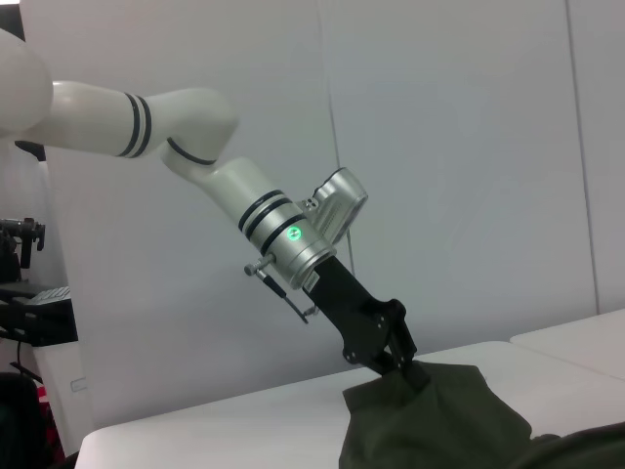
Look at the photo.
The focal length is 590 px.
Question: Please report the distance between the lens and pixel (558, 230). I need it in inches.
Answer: 38.6

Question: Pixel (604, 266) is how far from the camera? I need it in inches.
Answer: 39.4

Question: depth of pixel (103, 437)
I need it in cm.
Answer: 72.5

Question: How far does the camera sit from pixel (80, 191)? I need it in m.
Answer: 0.791

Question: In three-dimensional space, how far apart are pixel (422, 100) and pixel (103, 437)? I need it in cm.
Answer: 65.0

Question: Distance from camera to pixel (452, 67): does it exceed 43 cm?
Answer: yes

